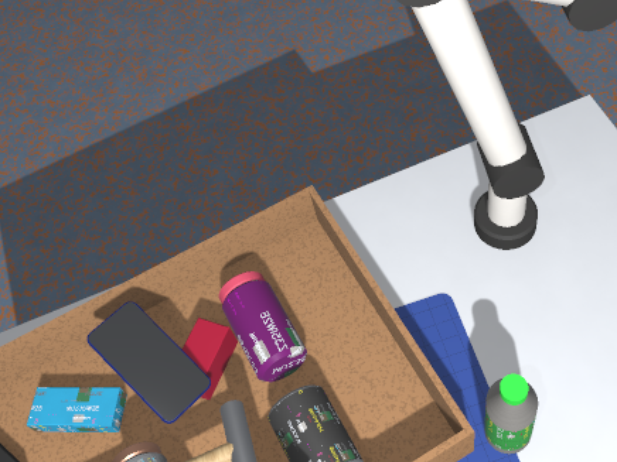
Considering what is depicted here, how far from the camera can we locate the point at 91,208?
235.8cm

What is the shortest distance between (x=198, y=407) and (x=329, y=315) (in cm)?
20.1

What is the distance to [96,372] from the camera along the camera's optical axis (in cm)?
109.6

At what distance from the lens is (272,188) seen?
229.2cm

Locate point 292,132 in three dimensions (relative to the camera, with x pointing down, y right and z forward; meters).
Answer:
(-0.297, -0.047, 2.386)

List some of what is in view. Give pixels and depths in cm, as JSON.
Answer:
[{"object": "phone", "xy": [149, 362], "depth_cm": 100.1}, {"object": "bottle", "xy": [510, 414], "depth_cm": 85.6}]

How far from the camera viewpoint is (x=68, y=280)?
7.363 feet

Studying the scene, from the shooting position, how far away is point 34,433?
3.502 ft

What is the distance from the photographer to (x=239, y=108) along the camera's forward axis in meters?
2.468

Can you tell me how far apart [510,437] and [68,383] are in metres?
0.574

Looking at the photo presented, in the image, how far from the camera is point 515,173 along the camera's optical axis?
3.083ft

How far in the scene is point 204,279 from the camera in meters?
1.141

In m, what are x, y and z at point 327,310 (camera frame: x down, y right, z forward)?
(0.106, 0.027, 1.085)
